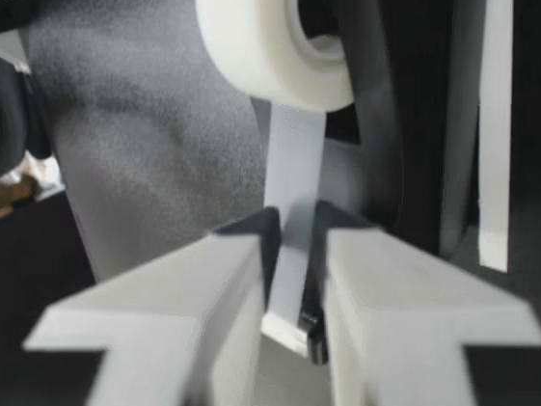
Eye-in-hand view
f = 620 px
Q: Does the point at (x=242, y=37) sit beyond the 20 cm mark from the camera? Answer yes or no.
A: No.
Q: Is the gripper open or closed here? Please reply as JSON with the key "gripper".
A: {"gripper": "open"}
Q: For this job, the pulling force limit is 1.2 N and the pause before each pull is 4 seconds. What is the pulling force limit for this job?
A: 1.2 N
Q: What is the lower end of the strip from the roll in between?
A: The two gripper fingers
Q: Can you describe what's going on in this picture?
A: A white roll hangs near the top with a pale strip running down from it, and the strip's lower end lies between two blurry white gripper fingers. Dark grey and black surfaces surround it, and another pale strip is on the right.
